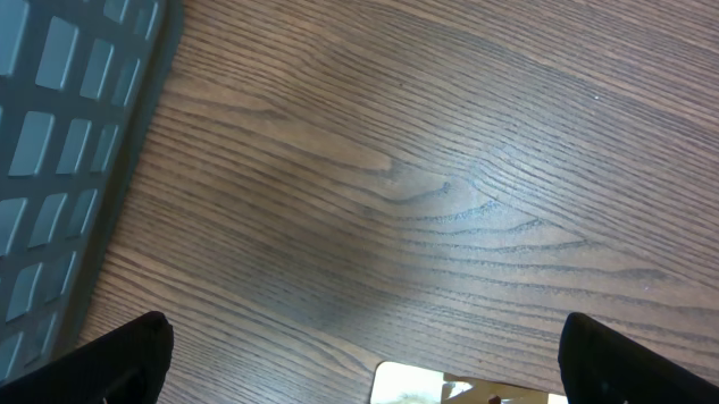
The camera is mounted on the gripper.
Prompt: Depth to the point at <316, 77>, please. I need it in mm. A rough figure will do. Answer in a sentence.
Response: I'd say 235 millimeters.

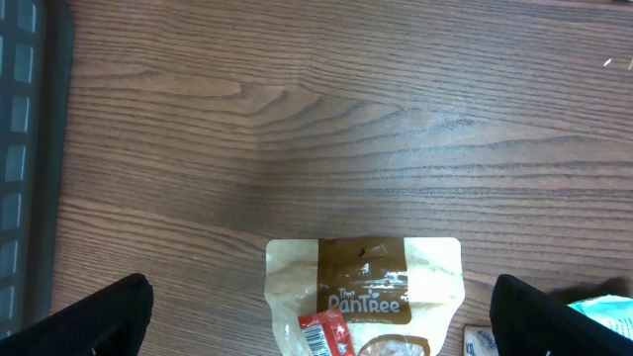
Prompt: Depth to the point at <576, 301>, please. I need it in mm. A rough figure will do. Answer in a sentence.
Response: I'd say 248 millimeters.

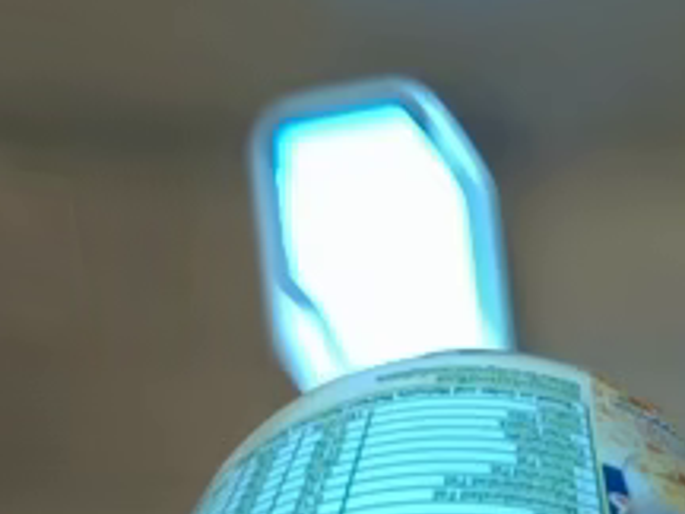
Prompt: Depth to the point at <521, 433>, please. I need it in mm. A rough figure will do. Answer in a sentence.
Response: I'd say 90 millimeters.

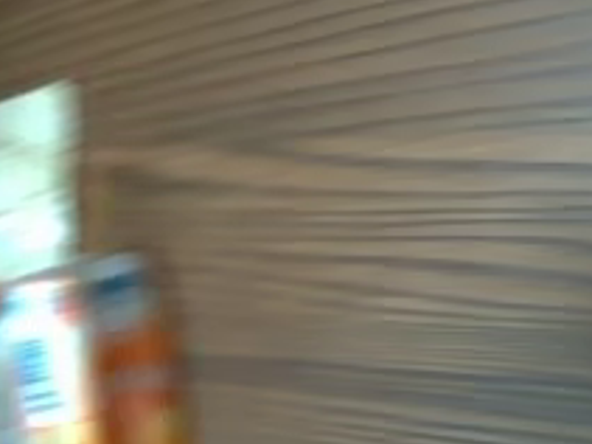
Prompt: Depth to the point at <186, 125>, please. I need it in mm. A rough figure will do. Answer in a sentence.
Response: I'd say 318 millimeters.

